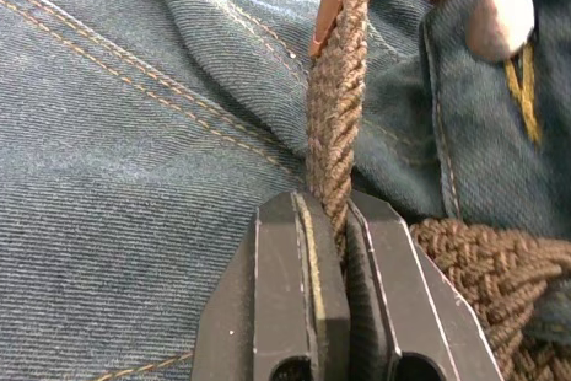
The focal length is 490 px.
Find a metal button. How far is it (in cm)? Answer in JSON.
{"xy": [501, 23], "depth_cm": 10.6}
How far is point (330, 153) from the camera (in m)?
0.08
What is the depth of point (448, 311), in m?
0.06
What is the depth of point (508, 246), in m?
0.08
